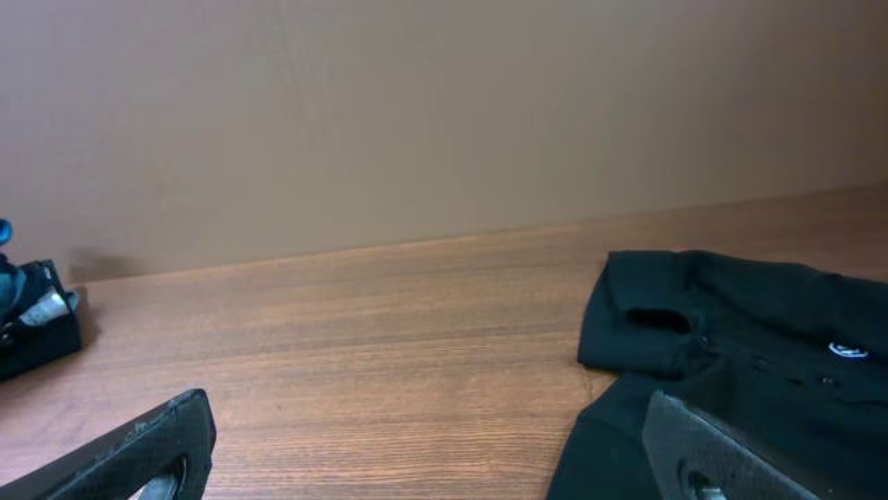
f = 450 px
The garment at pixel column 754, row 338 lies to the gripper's right.
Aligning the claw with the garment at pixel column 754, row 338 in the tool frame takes 0.247 m right and 0.140 m down.
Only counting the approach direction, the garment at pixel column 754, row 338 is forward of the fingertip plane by 0.222 m.
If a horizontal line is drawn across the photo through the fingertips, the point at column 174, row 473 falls below it.
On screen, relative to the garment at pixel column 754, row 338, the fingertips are lower.
